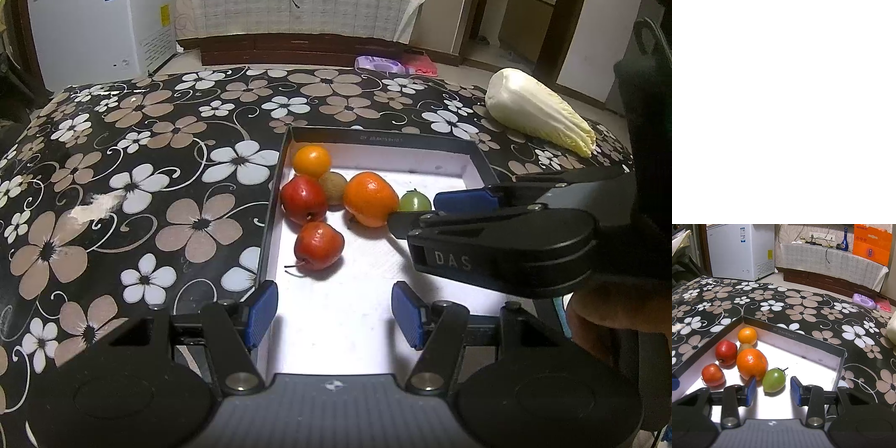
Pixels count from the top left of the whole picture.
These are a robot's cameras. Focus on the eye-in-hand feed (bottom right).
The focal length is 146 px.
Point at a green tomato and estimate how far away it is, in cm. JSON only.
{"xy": [773, 380], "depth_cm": 16.3}
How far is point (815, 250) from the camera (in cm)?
126.6
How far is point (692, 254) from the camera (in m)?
1.642
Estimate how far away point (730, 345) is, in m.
0.199
